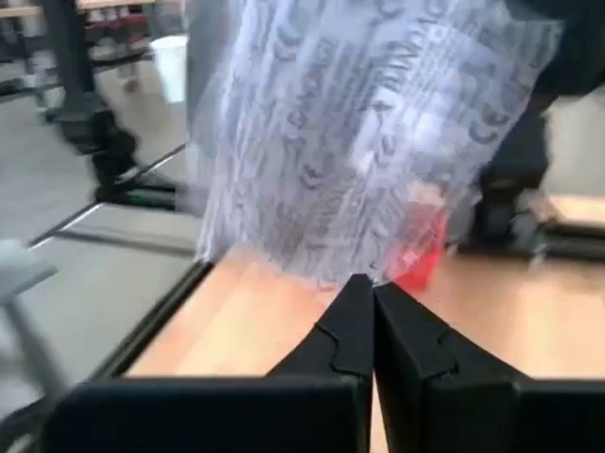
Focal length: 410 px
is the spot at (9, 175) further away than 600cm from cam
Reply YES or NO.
NO
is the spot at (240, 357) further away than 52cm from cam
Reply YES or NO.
NO
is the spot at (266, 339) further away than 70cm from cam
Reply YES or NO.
NO
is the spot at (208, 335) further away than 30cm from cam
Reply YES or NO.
YES
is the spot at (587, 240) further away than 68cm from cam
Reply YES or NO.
NO
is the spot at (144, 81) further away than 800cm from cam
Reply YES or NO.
NO
